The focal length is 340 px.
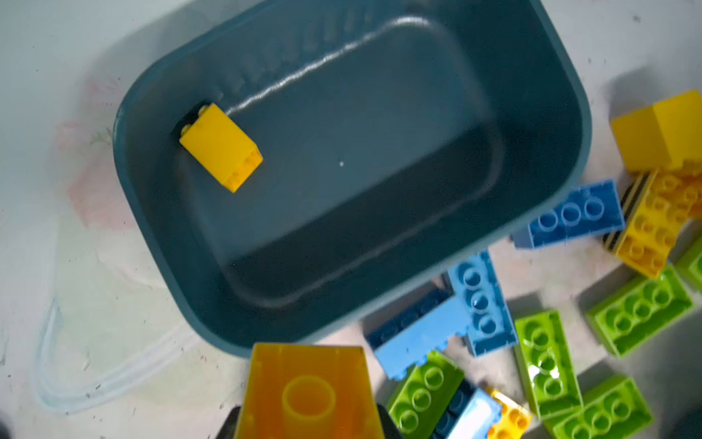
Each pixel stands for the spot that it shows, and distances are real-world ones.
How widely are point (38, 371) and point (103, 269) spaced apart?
0.265ft

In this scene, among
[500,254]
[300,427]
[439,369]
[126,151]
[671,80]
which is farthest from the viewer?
[671,80]

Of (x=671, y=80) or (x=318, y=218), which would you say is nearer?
(x=318, y=218)

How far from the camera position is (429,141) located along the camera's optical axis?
0.26 meters

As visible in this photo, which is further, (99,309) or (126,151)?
(99,309)

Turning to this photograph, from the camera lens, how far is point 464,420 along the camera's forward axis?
0.23 m

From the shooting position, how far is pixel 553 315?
0.26 meters

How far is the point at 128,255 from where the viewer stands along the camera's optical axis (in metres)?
0.23

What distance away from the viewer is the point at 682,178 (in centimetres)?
26.8

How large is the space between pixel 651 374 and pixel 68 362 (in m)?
0.42

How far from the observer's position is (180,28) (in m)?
0.24

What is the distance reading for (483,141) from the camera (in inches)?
10.39

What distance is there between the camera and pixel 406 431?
0.776 feet

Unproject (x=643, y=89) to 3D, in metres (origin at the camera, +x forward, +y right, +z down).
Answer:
(0.288, 0.215, -0.091)

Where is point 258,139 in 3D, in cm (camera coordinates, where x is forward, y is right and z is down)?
(24.0, -6.8, -5.3)

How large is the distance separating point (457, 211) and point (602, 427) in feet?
0.56

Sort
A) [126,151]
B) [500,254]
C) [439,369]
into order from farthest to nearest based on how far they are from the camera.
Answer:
[500,254], [439,369], [126,151]

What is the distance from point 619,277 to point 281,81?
28.1cm

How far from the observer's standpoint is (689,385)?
0.28 meters

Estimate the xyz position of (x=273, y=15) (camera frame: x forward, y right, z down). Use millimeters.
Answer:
(191, -46, -108)

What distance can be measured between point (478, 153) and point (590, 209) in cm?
8.0

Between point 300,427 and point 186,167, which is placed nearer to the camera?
point 300,427

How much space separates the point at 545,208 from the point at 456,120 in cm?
9.2
